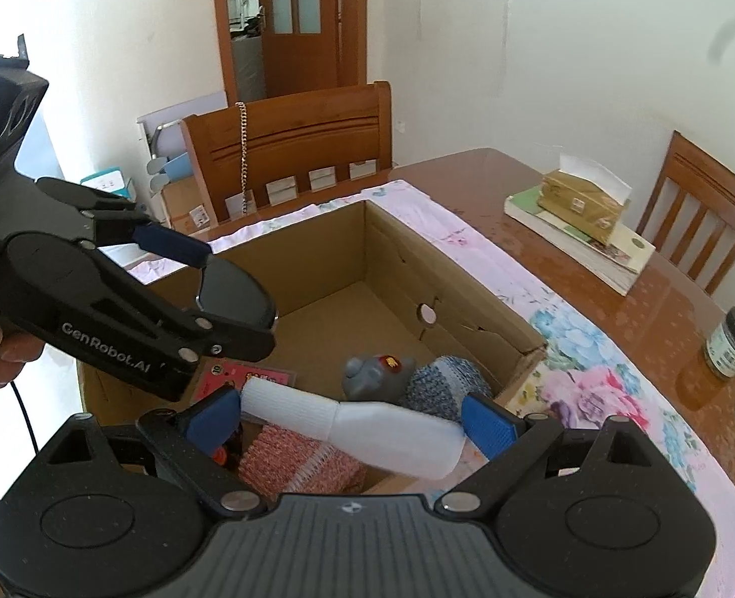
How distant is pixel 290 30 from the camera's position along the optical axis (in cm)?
186.6

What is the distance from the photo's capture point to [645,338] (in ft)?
1.249

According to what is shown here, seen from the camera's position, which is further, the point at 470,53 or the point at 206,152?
the point at 470,53

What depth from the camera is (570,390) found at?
330 millimetres

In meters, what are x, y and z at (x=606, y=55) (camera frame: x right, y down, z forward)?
(0.809, -0.814, 0.857)

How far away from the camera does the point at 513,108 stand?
129.8cm

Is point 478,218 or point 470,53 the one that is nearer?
point 478,218

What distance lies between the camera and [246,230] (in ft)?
1.601

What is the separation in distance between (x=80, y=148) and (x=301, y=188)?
4.381 feet

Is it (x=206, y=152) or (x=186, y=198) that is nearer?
(x=206, y=152)

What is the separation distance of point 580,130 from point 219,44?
154.1cm

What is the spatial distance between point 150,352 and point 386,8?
2124 mm

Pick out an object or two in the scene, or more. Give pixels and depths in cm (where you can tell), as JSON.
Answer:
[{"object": "white bottle", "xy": [379, 429], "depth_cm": 11.9}, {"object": "pink card", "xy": [250, 370]}, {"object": "grey plush toy", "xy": [372, 369], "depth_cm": 26.1}, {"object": "blue knitted roll", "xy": [447, 381], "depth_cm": 29.0}]

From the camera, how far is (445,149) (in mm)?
1739

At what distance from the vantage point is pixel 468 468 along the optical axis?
274 millimetres

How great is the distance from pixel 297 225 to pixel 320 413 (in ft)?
0.724

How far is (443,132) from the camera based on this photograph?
1693 mm

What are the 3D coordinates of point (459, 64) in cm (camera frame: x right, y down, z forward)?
(42.0, -105.0, 140.1)
